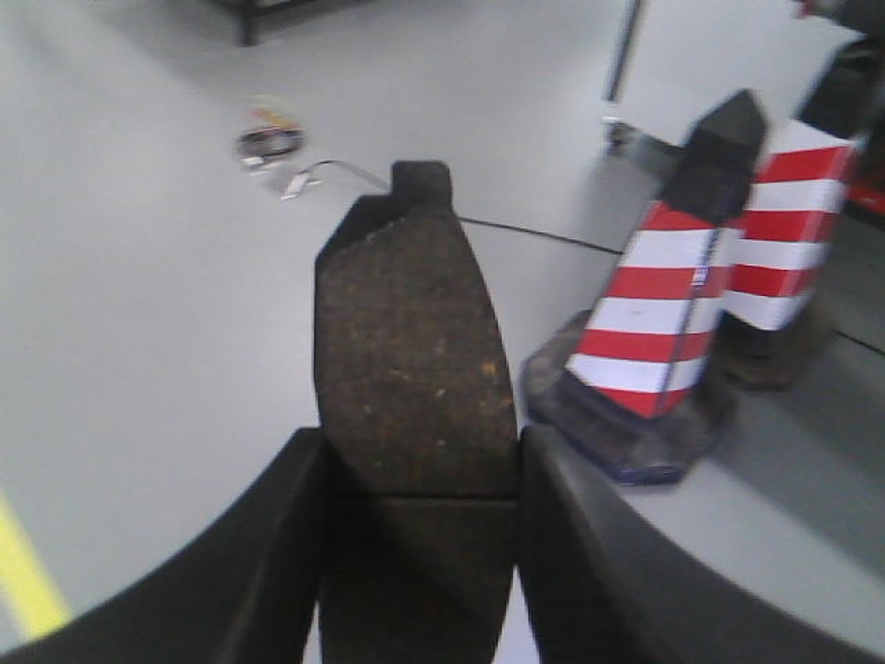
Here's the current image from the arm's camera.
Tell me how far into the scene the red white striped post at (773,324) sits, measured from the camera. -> 142.7 centimetres
